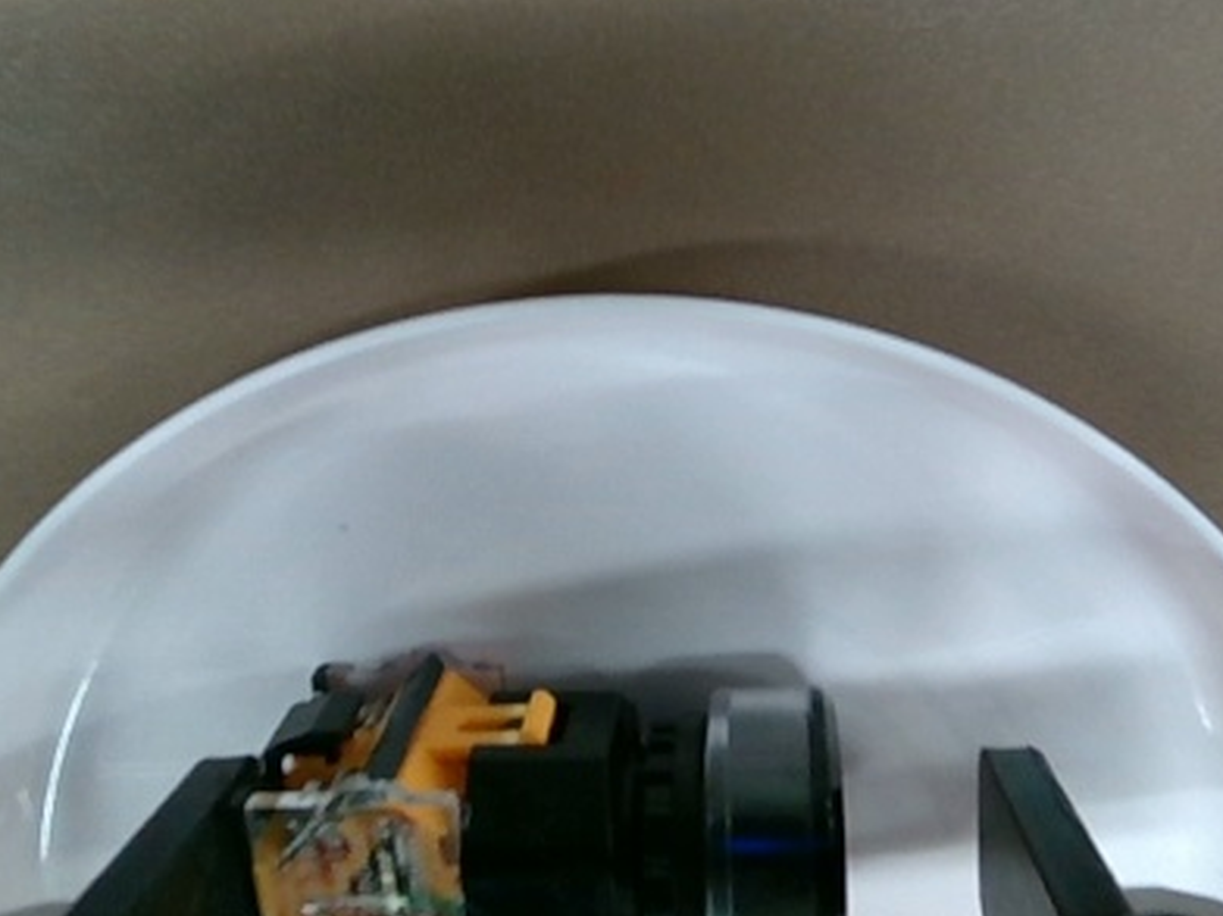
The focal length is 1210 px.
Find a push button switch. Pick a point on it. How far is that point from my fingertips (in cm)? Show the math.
Where the fingertips would meet: pixel (621, 773), depth ≈ 16.4 cm
Push button switch: pixel (542, 895), depth ≈ 13.3 cm
Forward = object depth - fingertip depth = 13.3 - 16.4 = -3.1 cm
Right of the fingertips ≈ -0.7 cm
Down from the fingertips ≈ 0.3 cm
Total distance = sqrt(forward^2 + right^2 + down^2) = sqrt((-3.1)^2 + (-0.7)^2 + 0.3^2) = 3.2 cm
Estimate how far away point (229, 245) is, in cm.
14.4
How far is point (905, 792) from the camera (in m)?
0.163
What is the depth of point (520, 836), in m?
0.134
